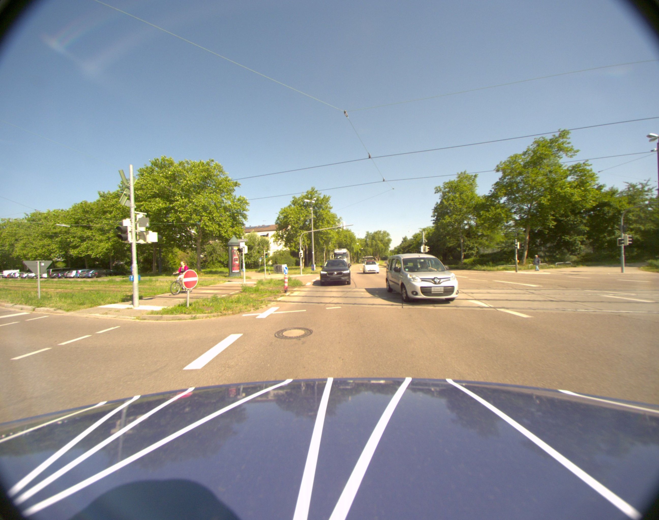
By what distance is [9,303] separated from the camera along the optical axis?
417 inches

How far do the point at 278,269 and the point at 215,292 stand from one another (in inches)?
890

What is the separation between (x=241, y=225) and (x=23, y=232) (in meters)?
66.1

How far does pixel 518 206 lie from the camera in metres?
31.7

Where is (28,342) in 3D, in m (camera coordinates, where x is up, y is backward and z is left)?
(-1.82, -5.24, 6.84)

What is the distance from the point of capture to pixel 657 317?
19.2ft

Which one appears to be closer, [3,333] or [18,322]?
[3,333]

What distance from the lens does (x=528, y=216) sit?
28.3 metres

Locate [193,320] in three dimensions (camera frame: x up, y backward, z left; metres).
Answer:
(-1.63, -6.56, 3.89)

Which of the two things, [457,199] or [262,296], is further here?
[457,199]

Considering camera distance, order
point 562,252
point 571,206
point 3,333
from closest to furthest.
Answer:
point 3,333 < point 571,206 < point 562,252

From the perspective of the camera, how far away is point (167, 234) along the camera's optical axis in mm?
30658

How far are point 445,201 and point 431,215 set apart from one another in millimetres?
2676

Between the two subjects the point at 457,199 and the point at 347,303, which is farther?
the point at 457,199

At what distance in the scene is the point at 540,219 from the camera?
29.2m

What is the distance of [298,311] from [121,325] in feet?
16.3

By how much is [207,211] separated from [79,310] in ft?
77.5

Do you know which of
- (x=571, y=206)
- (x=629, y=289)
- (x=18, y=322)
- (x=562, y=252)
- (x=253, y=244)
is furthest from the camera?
(x=253, y=244)

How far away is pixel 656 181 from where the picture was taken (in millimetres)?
20161

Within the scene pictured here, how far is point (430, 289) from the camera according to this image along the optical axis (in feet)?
27.6

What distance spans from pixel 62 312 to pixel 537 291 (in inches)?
742

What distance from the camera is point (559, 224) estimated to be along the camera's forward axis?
29559mm

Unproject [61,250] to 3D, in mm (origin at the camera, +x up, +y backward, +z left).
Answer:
(2300, -44268, 51476)
